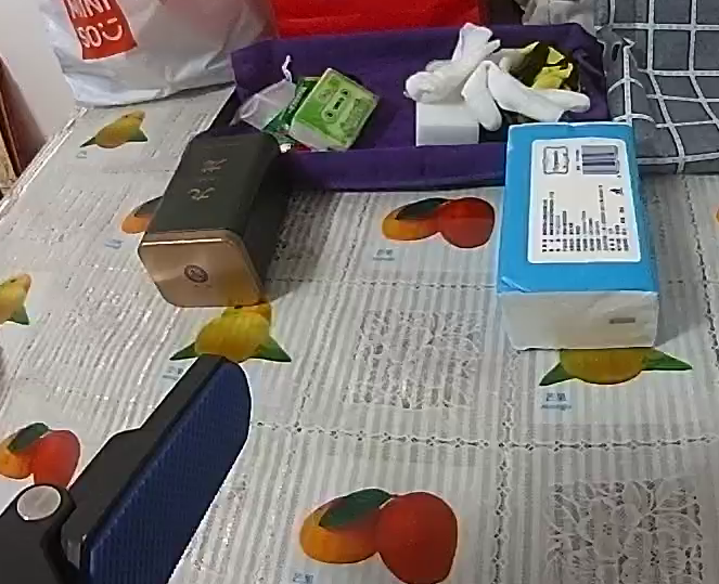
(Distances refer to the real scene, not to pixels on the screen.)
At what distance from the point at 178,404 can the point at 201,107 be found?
0.636 meters

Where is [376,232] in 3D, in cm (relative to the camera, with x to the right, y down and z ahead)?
(1.3, -4.4, 49.6)

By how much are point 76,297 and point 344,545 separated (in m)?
0.312

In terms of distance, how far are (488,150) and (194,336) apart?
0.254m

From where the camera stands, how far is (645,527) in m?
0.304

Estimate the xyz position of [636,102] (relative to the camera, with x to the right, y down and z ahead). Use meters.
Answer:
(0.215, -0.147, 0.476)

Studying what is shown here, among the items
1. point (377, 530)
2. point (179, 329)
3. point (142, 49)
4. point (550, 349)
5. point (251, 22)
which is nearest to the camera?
point (377, 530)

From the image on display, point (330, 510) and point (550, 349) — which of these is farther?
point (550, 349)

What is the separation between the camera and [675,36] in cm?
50.6

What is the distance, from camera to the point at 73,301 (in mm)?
519

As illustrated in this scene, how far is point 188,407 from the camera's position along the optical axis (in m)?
0.100

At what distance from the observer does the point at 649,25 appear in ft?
1.664

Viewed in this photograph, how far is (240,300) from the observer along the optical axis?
18.60 inches

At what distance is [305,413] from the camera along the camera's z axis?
401 mm

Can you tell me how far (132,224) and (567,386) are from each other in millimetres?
394

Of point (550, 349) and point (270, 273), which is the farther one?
point (270, 273)

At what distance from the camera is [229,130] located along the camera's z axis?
0.600m

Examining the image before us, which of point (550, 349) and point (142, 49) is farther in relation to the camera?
point (142, 49)

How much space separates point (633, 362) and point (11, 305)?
0.495 m

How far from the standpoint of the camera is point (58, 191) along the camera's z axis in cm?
63.8

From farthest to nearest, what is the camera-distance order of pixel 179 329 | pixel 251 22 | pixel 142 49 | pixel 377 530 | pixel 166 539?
1. pixel 251 22
2. pixel 142 49
3. pixel 179 329
4. pixel 377 530
5. pixel 166 539

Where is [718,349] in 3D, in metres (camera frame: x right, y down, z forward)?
(0.209, 0.041, 0.357)

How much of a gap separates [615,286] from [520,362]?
8.0 cm
